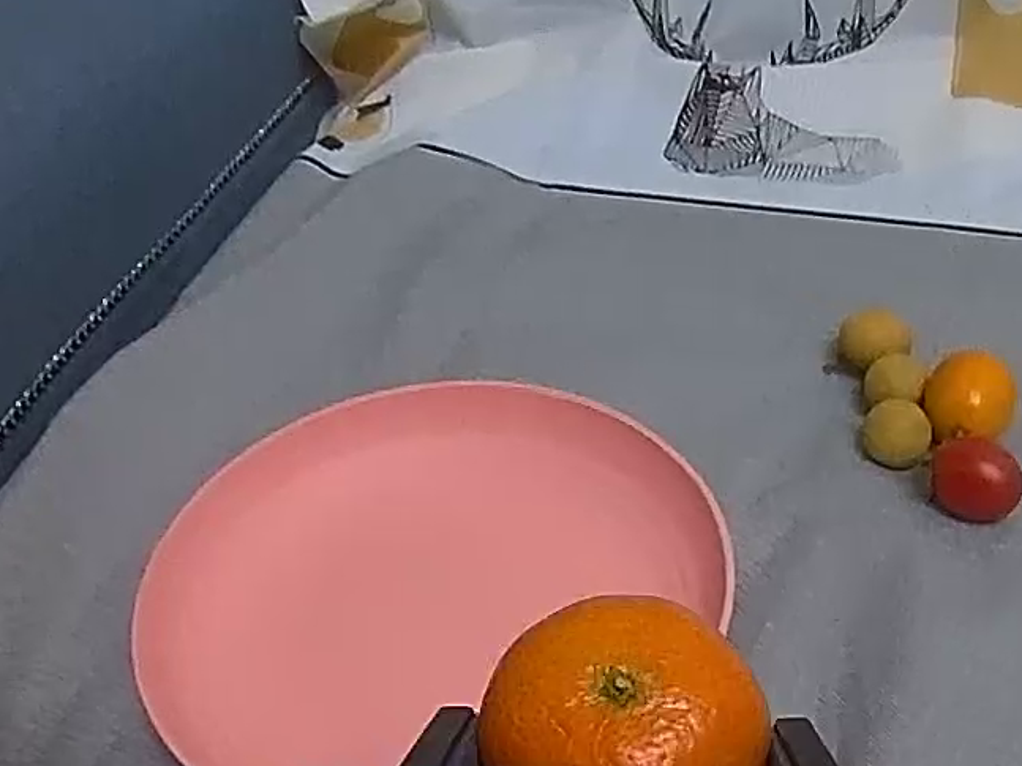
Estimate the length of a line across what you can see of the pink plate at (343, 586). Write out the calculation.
Real size ≈ 19.9 cm
Edges: (140, 691), (674, 450)
Size in pixels = sqrt((674 - 140)^2 + (691 - 450)^2) = 586 px
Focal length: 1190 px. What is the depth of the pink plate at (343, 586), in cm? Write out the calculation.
Distance = focal length * real size / size in pixels = 1190 * 19.9 / 586 = 40.4 cm
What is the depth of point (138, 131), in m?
0.51
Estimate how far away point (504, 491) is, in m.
0.43
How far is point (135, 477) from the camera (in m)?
0.43
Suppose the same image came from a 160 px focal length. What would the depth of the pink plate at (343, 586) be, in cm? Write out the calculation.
Distance = focal length * real size / size in pixels = 160 * 19.9 / 586 = 5.4 cm
